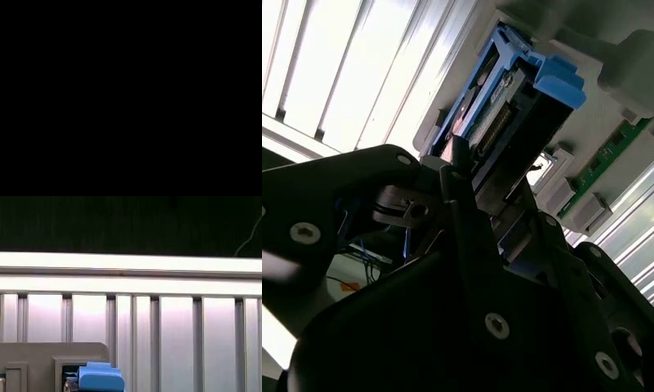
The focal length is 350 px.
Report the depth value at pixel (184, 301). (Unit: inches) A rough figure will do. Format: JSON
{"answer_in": 13}
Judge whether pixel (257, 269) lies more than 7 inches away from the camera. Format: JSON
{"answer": true}
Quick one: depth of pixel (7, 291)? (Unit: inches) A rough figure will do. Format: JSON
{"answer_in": 12}
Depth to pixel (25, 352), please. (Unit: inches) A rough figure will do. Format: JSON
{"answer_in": 11}
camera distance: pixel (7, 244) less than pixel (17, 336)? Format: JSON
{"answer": false}
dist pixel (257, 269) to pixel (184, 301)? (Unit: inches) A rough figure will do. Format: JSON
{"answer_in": 3}
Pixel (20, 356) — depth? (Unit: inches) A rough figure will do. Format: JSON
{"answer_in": 11}
